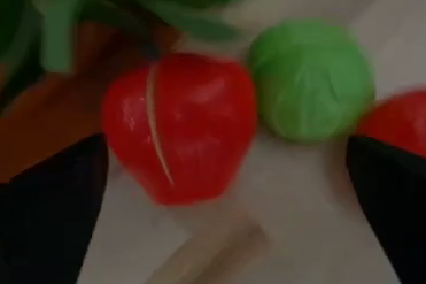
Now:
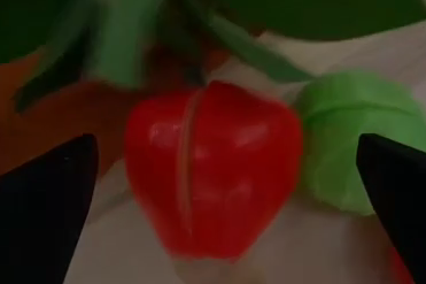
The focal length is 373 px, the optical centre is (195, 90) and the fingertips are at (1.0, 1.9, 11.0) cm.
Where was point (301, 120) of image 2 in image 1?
[251, 72]
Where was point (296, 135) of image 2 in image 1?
[249, 85]
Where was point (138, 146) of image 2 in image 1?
[115, 121]
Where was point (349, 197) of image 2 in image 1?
[305, 126]
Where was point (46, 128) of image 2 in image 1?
[34, 123]
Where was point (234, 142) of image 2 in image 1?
[195, 102]
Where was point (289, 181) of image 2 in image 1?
[249, 125]
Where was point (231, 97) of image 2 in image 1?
[183, 64]
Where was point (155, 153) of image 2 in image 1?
[130, 124]
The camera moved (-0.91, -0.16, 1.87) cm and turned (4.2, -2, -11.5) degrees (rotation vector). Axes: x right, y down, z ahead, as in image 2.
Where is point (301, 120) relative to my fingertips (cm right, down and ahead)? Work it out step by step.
Match in image 1: (251, 72)
Lens distortion: small
With the camera's turn undone = (251, 72) rotated by (-4.2, 2, 11.5) degrees = (264, 112)
Disparity in x = 264 - 301 = -37 px
Pixels from centre = 264 - 195 = 69 px
Depth = (focal length * move right - pixels from centre * move ahead) / disparity = (373 * (-0.91) - 69 * 1.87) / (-37) = (-339.43 - 129.03) / (-37) = -468.46 / (-37) = 12.7 cm
Right of the camera = (x - centre x) * depth / focal length = (301 - 195) * 12.7 / 373 = 3.6 cm
Down from the camera = (y - centre y) * depth / focal length = (120 - 90) * 12.7 / 373 = 1.0 cm
Offset = (right, down, depth) - fingertips = (3.6, 1.0, 12.7) - (1.0, 1.9, 11.0) = (2.6, -0.9, 1.7) cm
If I closed now, would that point be between the fingertips? no
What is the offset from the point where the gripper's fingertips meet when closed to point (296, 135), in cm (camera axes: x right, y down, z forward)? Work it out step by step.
Match in image 1: (249, 85)
Lens distortion: small
With the camera's turn undone = (249, 85) rotated by (-4.2, 2, 11.5) degrees = (260, 125)
Disparity in x = 260 - 296 = -36 px
Pixels from centre = 260 - 195 = 65 px
Depth = (focal length * move right - pixels from centre * move ahead) / disparity = (373 * (-0.91) - 65 * 1.87) / (-36) = (-339.43 - 121.55) / (-36) = -460.98 / (-36) = 12.8 cm
Right of the camera = (x - centre x) * depth / focal length = (296 - 195) * 12.8 / 373 = 3.5 cm
Down from the camera = (y - centre y) * depth / focal length = (135 - 90) * 12.8 / 373 = 1.5 cm
Offset = (right, down, depth) - fingertips = (3.5, 1.5, 12.8) - (1.0, 1.9, 11.0) = (2.5, -0.4, 1.8) cm
If I closed now, would that point be between the fingertips? no
